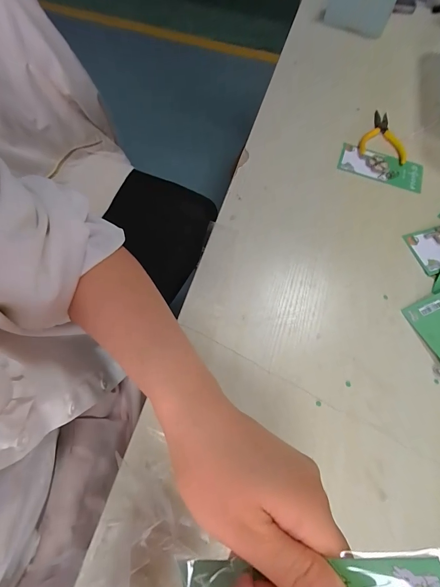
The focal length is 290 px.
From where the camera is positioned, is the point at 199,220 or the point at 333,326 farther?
the point at 199,220

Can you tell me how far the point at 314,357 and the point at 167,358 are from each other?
7.73 inches

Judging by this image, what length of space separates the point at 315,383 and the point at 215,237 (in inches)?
8.42

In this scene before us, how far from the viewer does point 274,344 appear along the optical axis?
33.1cm

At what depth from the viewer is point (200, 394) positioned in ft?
0.553

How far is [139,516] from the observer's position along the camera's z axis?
0.254m

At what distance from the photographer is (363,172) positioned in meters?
0.460

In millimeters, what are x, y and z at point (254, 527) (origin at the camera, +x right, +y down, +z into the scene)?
(15, 99, 125)

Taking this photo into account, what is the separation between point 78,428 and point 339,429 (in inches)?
11.25

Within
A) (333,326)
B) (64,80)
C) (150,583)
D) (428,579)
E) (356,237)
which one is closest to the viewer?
(428,579)

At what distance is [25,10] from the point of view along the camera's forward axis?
49.0cm

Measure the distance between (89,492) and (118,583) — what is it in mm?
121

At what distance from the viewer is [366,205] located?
0.432 metres

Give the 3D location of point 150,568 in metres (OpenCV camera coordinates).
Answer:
(-0.057, 0.226, 0.242)

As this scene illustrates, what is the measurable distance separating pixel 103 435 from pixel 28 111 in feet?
2.075

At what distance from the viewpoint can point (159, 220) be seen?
0.754 metres

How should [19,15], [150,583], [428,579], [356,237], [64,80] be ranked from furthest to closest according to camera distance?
[64,80] → [19,15] → [356,237] → [150,583] → [428,579]

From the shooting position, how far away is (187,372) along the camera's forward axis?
0.608ft

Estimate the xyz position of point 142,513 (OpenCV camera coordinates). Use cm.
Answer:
(-6.7, 19.0, 25.4)

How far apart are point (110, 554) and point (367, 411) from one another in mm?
268

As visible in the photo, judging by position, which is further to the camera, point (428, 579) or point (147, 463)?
point (147, 463)

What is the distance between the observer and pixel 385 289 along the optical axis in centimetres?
37.3

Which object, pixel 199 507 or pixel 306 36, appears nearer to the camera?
pixel 199 507
